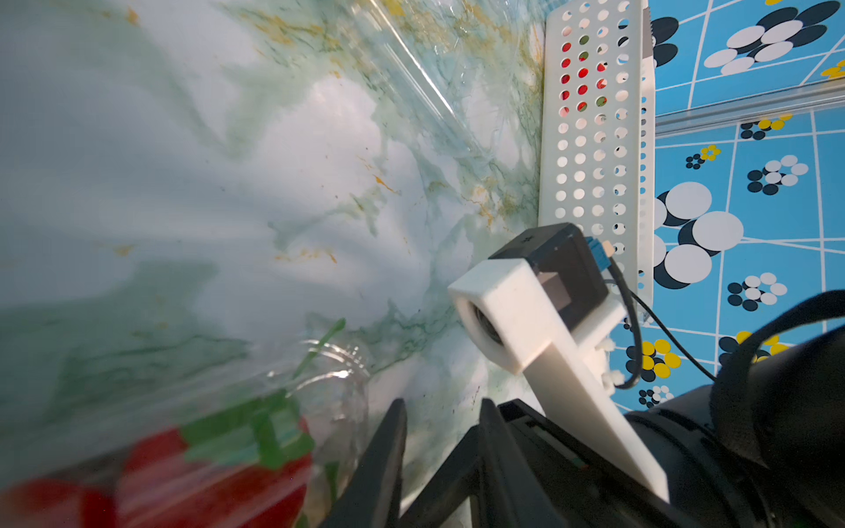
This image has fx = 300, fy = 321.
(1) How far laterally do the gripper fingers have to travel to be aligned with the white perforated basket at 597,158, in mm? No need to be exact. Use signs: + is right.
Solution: 136
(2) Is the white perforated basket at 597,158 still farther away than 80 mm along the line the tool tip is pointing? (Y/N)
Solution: Y
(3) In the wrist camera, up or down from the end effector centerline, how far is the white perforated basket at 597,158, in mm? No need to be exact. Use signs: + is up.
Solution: 38
